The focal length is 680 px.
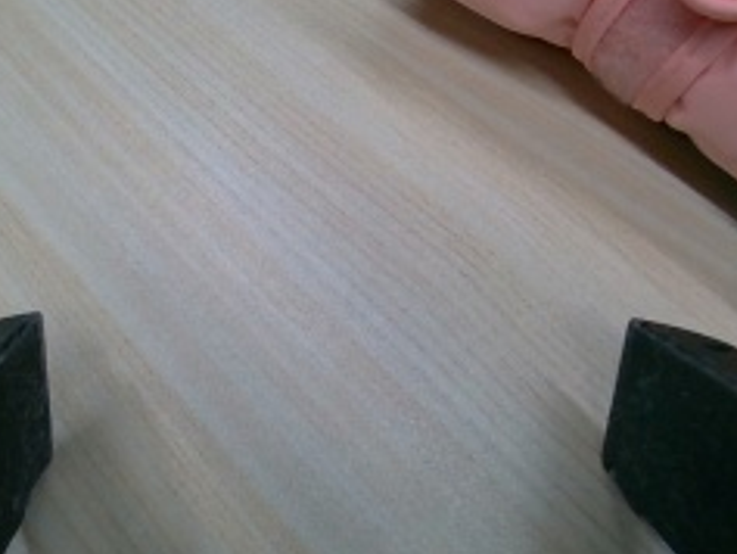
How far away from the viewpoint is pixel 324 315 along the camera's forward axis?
113 mm

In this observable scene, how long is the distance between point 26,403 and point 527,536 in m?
0.072

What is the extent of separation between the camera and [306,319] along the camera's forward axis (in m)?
0.113

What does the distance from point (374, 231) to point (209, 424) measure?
0.045 m

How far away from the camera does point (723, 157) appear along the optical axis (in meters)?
0.125

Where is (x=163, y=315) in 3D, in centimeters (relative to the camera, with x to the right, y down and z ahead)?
(-3.5, 0.7, 11.0)

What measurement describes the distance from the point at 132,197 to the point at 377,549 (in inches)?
2.91

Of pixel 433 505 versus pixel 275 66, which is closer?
pixel 433 505

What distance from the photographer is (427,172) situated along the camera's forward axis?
131 mm

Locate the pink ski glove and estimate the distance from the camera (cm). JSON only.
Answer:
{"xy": [723, 51], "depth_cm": 11.4}

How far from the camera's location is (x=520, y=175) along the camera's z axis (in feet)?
0.435

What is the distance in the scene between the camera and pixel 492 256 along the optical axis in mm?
123

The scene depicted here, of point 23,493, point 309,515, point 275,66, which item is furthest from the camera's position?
point 275,66

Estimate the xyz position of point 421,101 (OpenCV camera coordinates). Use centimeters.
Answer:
(1.0, -3.5, 13.9)

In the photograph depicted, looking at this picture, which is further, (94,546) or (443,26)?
(443,26)

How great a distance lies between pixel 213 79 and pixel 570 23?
6.8cm

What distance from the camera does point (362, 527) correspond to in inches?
3.84

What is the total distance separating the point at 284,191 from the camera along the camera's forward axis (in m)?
0.125
